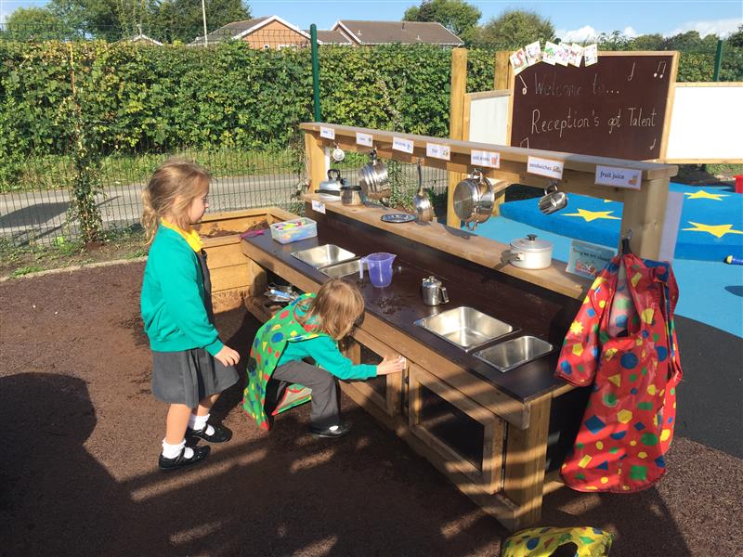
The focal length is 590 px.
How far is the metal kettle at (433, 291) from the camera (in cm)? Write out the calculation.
Opposite edges: (432, 275), (433, 306)
Real size: about 18.4 cm
Size in pixels = sqrt((433 - 432)^2 + (306 - 275)^2) = 31 px
Depth = focal length * real size / size in pixels = 590 * 18.4 / 31 = 350.2 cm
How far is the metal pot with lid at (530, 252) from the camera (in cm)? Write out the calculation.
Opposite edges: (507, 251), (552, 251)
Real size: about 25.8 cm
Size in pixels = 552 - 507 = 45 px
Depth = focal length * real size / size in pixels = 590 * 25.8 / 45 = 338.3 cm
